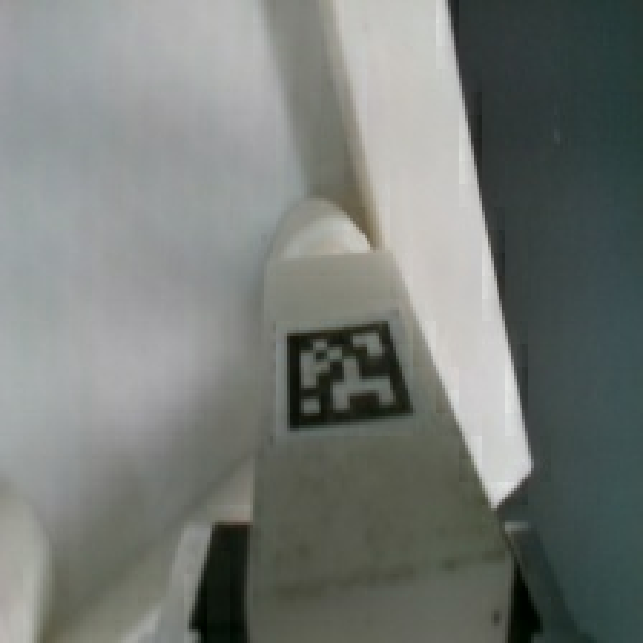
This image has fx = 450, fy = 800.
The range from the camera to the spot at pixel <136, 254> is 14.2 cm.
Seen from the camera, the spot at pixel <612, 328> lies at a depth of 17.0 cm.
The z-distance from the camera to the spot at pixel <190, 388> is 15.0 cm.
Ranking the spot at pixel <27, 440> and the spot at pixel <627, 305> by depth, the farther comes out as the spot at pixel <627, 305>.
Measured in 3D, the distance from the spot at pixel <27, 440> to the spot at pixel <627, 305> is 21.0 cm.
